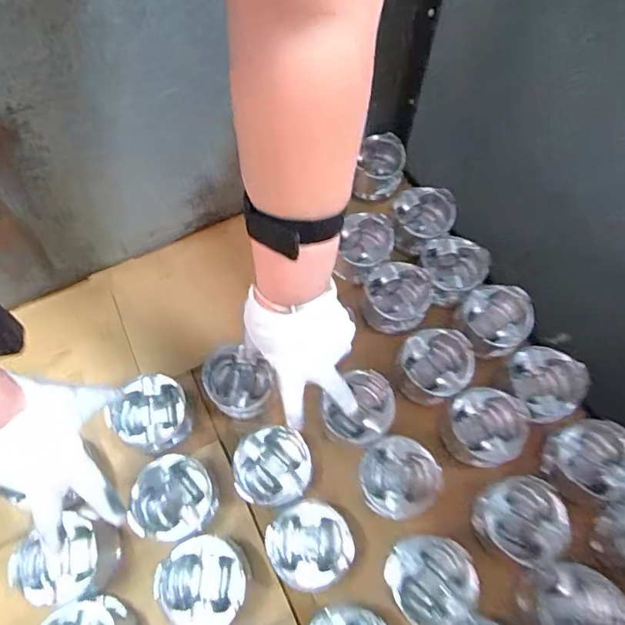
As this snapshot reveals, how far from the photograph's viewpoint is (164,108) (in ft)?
1.799

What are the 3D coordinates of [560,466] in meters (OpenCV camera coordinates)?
(0.280, 0.173, 0.543)

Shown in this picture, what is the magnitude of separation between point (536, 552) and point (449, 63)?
0.577 metres

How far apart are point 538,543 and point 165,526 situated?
1.355ft

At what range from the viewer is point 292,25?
239mm

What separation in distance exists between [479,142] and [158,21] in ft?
1.303

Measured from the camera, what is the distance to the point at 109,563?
52.6cm

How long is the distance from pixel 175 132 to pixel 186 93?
5.2 cm

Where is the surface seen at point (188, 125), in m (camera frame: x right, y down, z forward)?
(-0.148, -0.225, 0.577)

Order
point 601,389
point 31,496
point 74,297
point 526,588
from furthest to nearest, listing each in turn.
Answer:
point 74,297 > point 601,389 > point 526,588 > point 31,496

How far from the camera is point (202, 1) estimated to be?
451mm

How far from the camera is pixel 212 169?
0.641 metres

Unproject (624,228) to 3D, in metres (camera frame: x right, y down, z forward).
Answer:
(0.331, -0.089, 0.510)

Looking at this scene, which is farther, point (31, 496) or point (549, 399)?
point (549, 399)

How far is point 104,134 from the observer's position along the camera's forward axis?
0.536m

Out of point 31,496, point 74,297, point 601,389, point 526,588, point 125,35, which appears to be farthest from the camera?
point 74,297

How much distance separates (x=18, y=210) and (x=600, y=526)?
2.491 ft

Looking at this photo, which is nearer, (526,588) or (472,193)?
(526,588)

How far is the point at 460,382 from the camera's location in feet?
1.922

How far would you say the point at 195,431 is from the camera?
60.8 cm

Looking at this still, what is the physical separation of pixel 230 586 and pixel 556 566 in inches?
13.63

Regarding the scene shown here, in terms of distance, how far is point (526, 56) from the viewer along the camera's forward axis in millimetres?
521

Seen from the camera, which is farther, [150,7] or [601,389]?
[601,389]
